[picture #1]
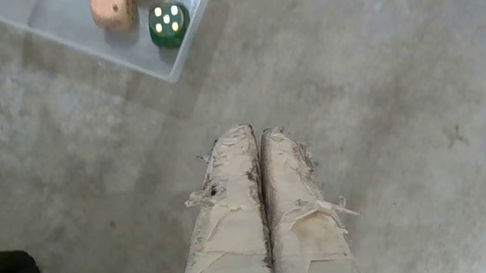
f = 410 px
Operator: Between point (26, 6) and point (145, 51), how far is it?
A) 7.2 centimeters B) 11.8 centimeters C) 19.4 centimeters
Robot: C)
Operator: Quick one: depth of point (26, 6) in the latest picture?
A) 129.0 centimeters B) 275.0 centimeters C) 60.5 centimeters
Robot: C)
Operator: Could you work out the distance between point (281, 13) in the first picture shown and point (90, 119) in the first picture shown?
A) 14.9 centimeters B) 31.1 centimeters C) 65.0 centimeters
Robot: B)
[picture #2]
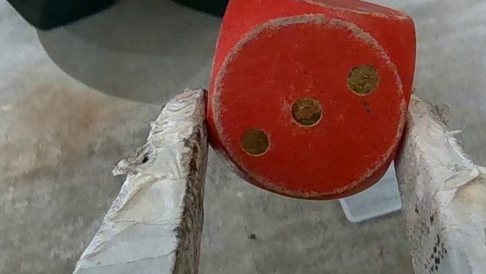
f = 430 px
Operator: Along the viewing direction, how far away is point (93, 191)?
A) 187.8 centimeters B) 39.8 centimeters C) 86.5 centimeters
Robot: C)
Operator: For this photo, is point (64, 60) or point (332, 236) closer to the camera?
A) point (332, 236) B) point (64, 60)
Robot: A)
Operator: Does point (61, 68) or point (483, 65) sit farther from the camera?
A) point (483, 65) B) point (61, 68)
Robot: B)
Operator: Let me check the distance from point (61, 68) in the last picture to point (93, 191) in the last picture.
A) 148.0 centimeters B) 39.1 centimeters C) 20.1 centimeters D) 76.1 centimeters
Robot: B)
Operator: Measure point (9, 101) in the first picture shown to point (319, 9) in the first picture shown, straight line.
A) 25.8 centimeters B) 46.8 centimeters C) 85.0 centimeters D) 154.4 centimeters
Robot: B)
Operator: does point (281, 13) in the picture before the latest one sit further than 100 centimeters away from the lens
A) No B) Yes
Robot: A)
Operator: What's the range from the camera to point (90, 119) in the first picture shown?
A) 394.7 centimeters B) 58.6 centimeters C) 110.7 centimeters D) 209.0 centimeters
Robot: B)
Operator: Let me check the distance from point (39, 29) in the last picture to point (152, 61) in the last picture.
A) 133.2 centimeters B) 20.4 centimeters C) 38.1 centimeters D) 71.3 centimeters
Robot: C)
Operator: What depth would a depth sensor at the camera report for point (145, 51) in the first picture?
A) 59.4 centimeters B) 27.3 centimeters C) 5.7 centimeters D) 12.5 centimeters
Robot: A)
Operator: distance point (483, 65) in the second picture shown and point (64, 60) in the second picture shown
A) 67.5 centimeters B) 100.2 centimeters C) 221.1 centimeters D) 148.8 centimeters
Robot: B)
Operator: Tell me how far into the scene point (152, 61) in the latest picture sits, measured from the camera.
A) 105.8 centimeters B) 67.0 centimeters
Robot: A)
